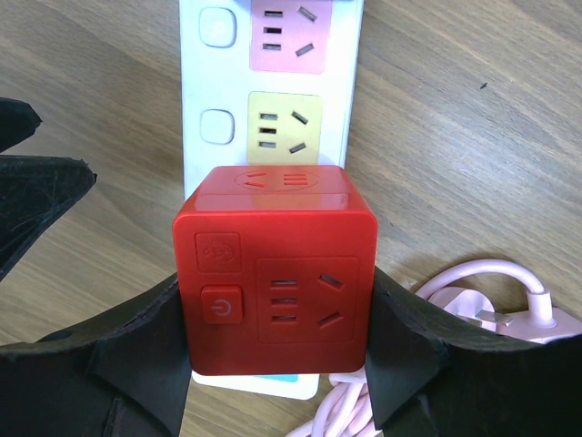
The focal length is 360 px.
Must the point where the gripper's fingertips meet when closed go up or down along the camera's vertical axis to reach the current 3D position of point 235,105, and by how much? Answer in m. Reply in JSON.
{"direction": "up", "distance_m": 0.072}

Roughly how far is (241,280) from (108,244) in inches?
6.39

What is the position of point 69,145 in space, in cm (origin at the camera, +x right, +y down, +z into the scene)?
(-13.3, -4.5, 21.2)

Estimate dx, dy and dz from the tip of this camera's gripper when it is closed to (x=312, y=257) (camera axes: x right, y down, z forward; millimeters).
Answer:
(11, -9, -44)

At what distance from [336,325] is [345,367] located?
0.69 inches

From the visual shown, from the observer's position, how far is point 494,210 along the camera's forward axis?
194 mm

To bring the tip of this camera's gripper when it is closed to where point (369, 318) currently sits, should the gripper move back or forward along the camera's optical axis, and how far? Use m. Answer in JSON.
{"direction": "back", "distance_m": 0.032}

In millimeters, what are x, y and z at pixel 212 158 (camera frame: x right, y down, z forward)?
(-39, -30, 173)

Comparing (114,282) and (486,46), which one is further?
(114,282)

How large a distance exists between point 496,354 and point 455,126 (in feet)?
0.528

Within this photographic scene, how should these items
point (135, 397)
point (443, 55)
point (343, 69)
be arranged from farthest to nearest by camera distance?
point (443, 55)
point (343, 69)
point (135, 397)

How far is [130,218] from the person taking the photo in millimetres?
223

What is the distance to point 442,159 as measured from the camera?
0.189 metres

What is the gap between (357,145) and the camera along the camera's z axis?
0.192 metres

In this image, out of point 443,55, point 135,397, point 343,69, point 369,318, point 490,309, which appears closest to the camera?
point 135,397

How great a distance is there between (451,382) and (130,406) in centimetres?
6.8

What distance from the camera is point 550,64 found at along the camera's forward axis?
0.555 ft

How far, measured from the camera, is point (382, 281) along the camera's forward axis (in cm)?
11.6

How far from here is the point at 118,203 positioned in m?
0.221

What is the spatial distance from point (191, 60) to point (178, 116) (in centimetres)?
4.5

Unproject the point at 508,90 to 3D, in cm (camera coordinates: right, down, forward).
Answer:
(10.6, -6.4, 17.5)

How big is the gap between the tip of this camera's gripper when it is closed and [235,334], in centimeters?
4.2

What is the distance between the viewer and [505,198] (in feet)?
0.628

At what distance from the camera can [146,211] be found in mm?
220

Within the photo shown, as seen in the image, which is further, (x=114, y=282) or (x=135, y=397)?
(x=114, y=282)

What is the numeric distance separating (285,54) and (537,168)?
14.2cm
